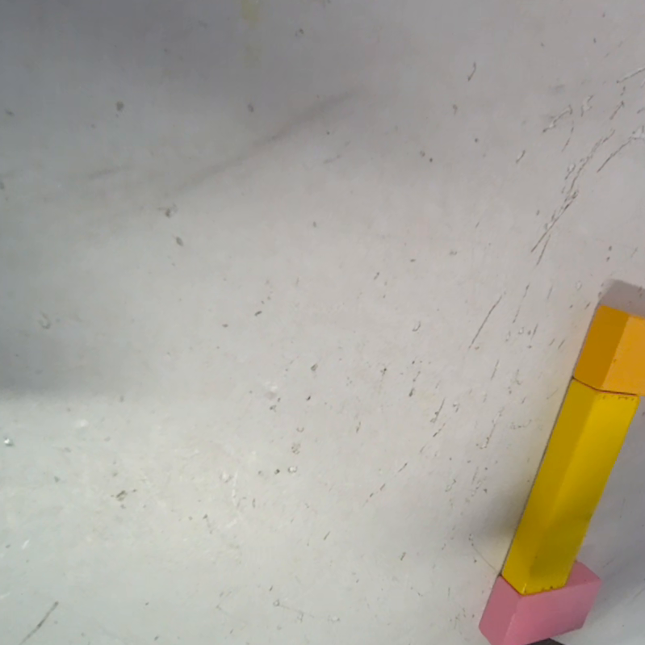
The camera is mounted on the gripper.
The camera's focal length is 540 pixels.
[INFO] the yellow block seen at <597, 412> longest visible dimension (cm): 9.0
